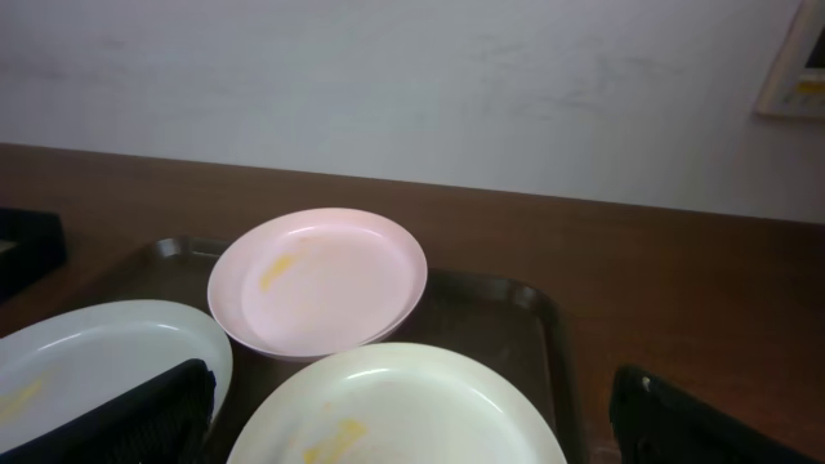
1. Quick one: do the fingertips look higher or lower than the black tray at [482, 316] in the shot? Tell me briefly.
The fingertips are lower in the shot.
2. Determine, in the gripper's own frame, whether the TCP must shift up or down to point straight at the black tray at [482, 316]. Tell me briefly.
It's down.
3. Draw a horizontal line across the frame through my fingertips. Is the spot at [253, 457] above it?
No.
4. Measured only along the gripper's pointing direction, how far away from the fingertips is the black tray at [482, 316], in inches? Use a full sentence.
In the gripper's forward direction, the gap from the tips to the black tray at [482, 316] measures 9.1 in.
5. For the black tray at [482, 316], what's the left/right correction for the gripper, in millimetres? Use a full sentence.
The TCP must translate sideways to align with the black tray at [482, 316], by 63 mm right.
